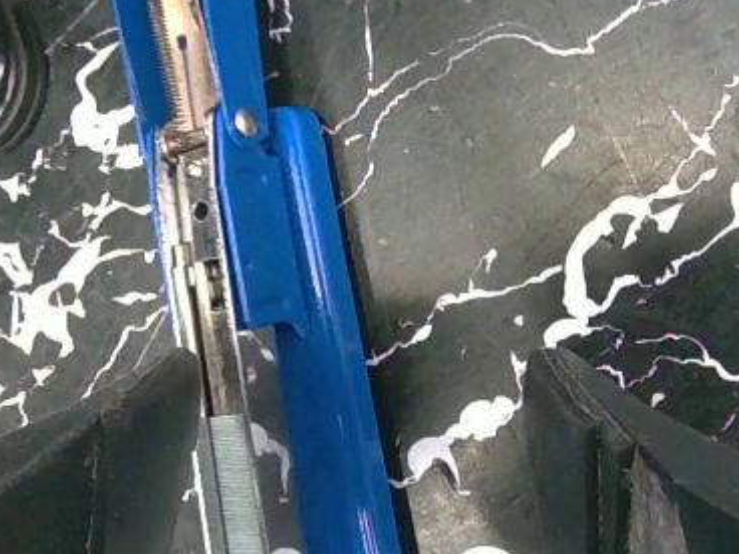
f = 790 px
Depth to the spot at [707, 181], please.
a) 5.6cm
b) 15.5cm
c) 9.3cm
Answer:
b)
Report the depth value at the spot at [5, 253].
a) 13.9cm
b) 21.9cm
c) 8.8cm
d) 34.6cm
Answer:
b)
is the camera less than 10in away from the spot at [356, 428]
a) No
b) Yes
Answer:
b)
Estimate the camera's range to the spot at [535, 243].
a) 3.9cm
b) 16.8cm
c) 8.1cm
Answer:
b)
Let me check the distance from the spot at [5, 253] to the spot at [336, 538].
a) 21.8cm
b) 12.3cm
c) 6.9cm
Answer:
b)
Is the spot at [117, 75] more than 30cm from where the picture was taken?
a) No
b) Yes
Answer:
a)
